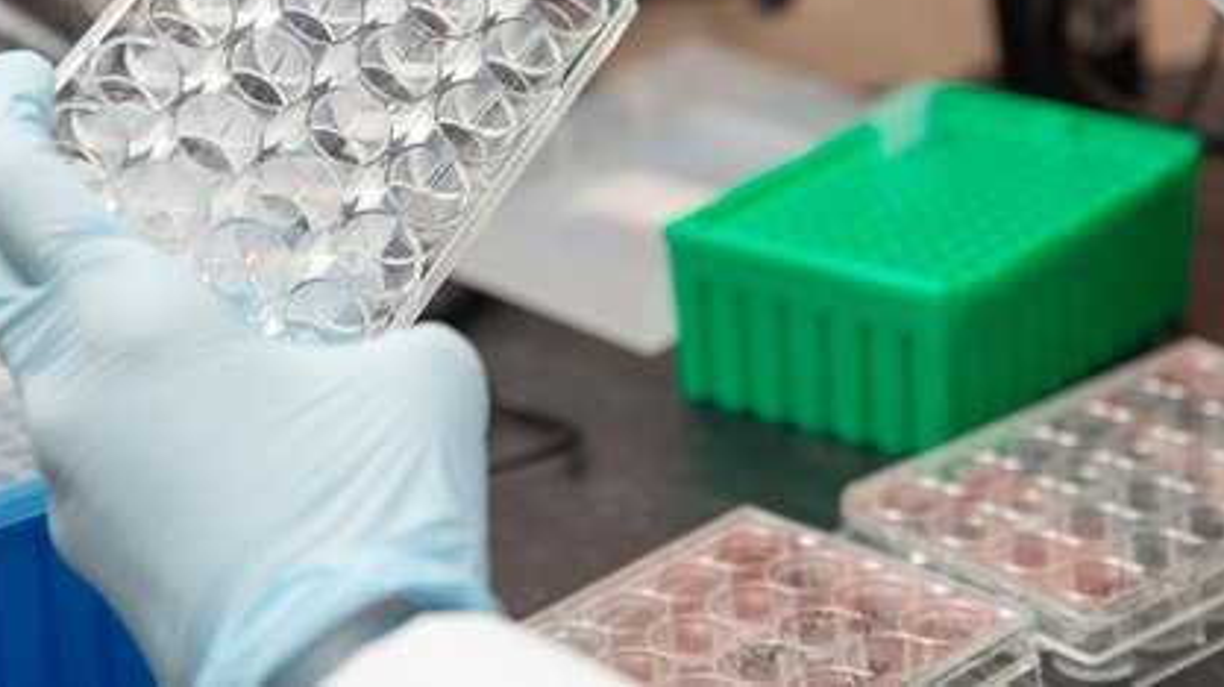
Give the true size of the green plastic storage box along its longest axis. (in cm)
13.9 centimetres.
How far away does the green plastic storage box sit from the point where this was shot, in cm?
106.0 centimetres.
Depth reading at the clear plastic well plate at column 333, row 68, in cm?
92.1 centimetres.
